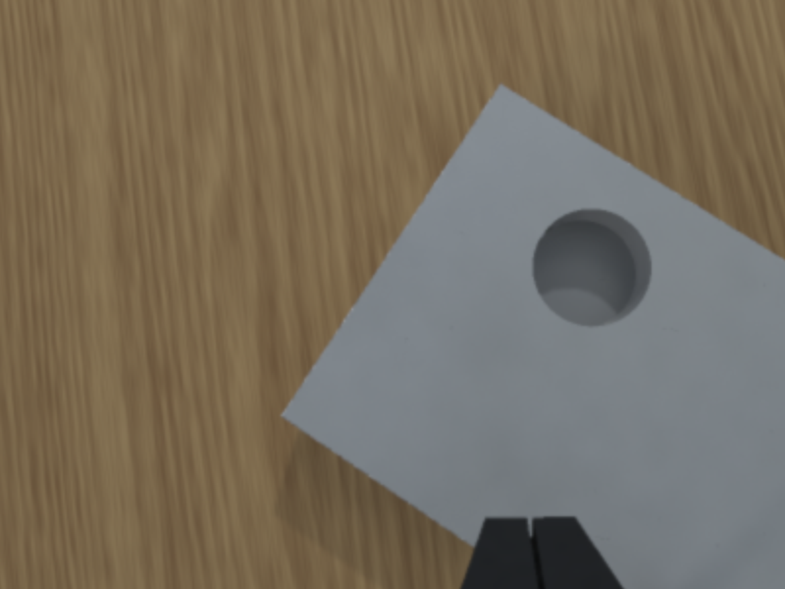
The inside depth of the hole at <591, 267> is 0.02m.
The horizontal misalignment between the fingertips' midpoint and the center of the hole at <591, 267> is 0.06m.
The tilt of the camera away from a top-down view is 8°.
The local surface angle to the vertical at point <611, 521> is 90°.
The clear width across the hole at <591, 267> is 0.03m.
